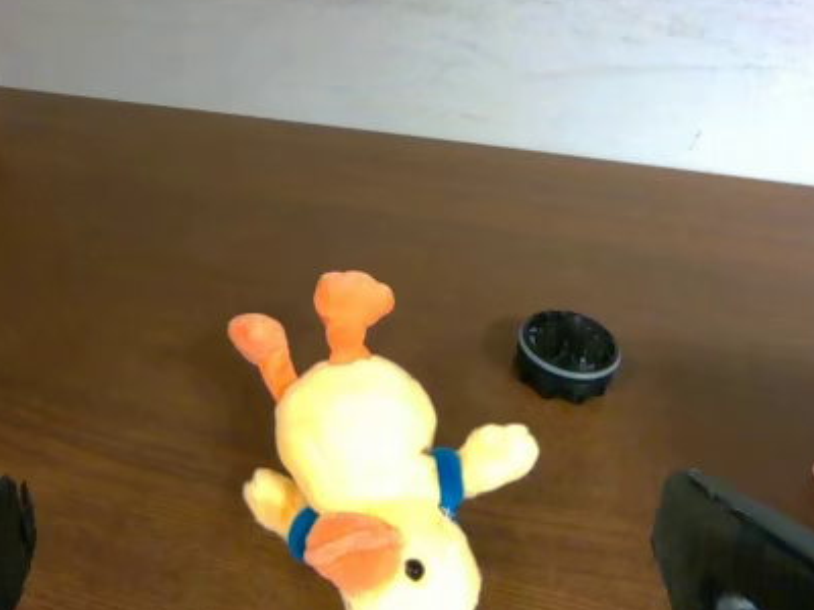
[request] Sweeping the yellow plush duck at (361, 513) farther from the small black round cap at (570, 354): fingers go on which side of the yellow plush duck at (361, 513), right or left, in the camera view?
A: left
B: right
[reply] B
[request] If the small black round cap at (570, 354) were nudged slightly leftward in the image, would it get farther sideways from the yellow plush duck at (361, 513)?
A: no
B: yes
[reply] A
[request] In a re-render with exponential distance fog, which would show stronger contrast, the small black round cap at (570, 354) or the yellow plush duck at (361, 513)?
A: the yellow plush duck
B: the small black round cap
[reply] A
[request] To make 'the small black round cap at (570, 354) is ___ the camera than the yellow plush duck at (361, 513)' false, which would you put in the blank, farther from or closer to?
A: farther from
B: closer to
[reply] B
